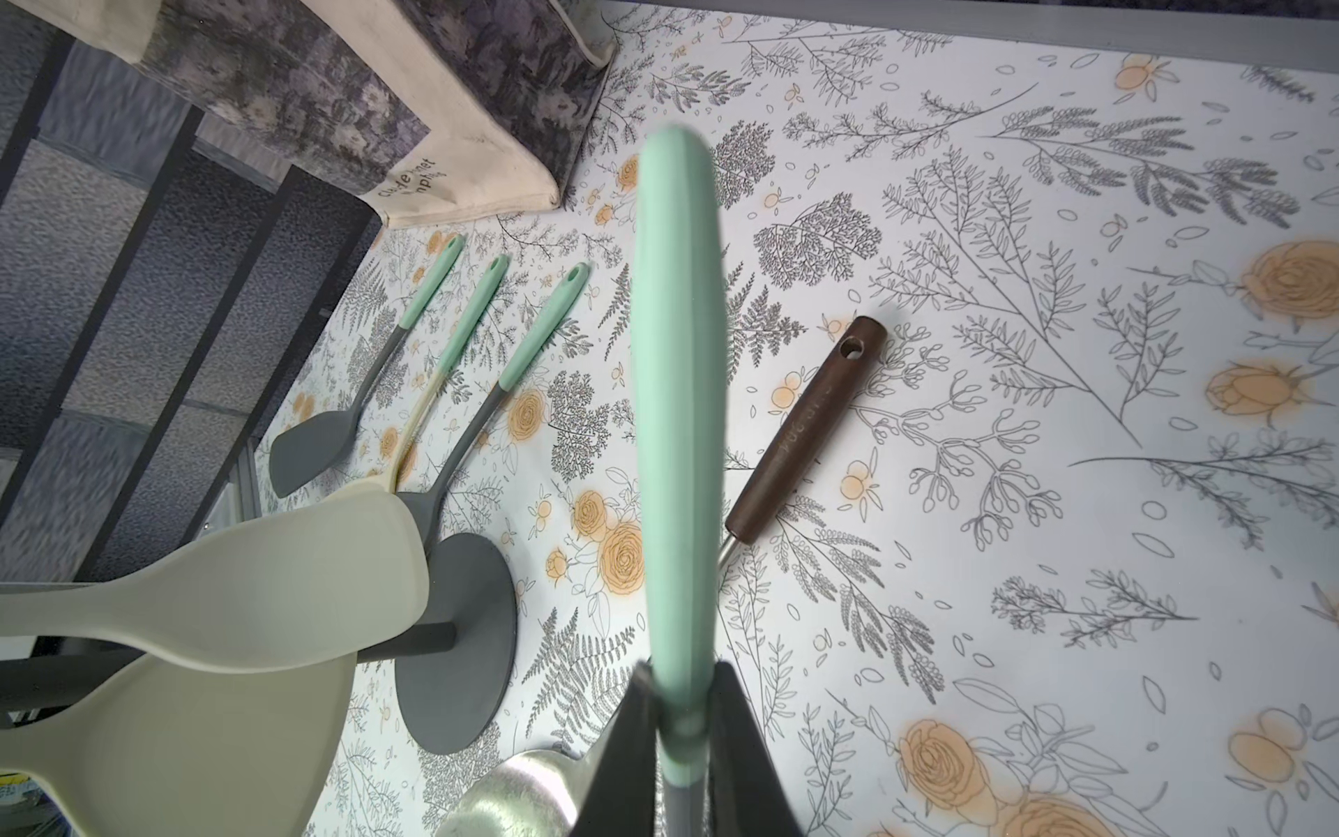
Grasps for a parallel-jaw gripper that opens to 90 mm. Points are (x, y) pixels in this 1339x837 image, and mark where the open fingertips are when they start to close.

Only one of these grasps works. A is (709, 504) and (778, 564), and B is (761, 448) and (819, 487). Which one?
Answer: B

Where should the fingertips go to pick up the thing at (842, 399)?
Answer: [[777, 415], [843, 460]]

